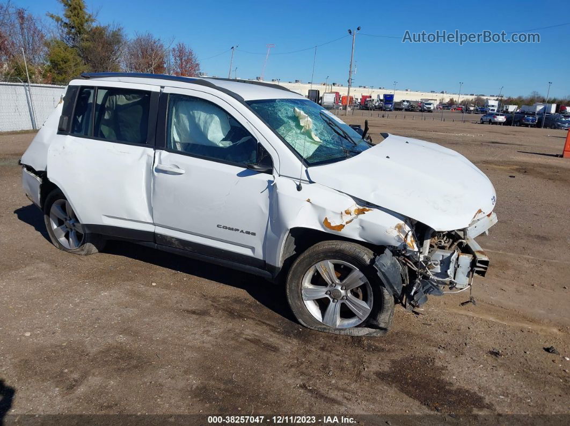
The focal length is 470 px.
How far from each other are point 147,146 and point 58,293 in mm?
1662

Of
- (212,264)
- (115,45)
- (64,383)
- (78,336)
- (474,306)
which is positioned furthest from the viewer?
(115,45)

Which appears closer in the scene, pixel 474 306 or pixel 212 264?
pixel 474 306

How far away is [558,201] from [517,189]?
1.11 meters

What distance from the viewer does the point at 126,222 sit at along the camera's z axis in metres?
4.67

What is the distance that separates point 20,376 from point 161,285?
171 centimetres

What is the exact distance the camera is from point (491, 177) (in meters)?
11.5

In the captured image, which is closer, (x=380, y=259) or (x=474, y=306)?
(x=380, y=259)

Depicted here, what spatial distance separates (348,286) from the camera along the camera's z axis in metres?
3.78

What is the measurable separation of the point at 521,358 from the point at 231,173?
9.12 ft

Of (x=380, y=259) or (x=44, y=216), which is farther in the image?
(x=44, y=216)

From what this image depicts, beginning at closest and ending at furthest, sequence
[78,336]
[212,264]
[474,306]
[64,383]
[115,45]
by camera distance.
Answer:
[64,383]
[78,336]
[474,306]
[212,264]
[115,45]

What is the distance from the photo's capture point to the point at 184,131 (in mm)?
4324

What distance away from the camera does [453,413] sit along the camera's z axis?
9.93 ft

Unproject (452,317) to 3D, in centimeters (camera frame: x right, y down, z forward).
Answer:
(154, 97, 430)

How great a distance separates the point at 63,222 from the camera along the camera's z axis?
5402mm

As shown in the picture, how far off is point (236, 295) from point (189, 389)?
5.00ft

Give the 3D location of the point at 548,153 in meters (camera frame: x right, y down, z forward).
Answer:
(10.22, -2.31, 18.11)

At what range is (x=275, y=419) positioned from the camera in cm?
292

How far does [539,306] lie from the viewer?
4.53 metres

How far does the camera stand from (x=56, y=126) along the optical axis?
16.7ft

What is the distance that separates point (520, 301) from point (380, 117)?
2006 inches

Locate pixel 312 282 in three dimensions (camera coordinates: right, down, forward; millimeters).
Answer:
(236, 604, 4066)
